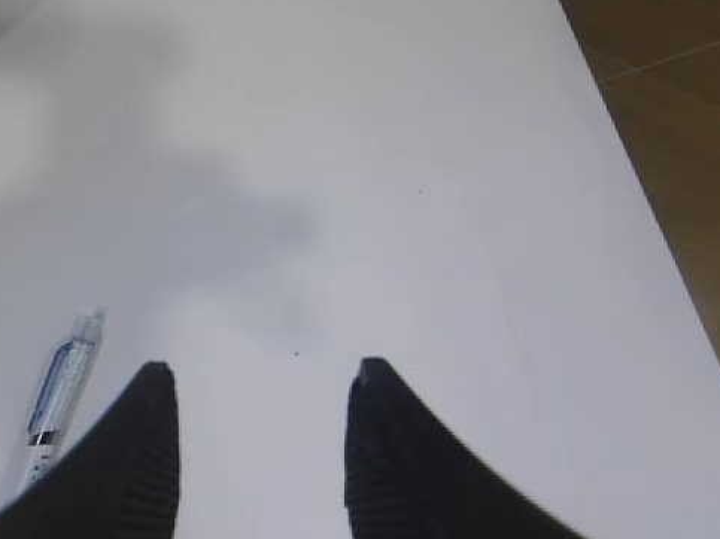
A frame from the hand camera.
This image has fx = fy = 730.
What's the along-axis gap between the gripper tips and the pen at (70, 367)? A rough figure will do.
Approx. 19 cm
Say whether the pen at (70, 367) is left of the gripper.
Yes
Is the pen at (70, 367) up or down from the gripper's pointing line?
Down
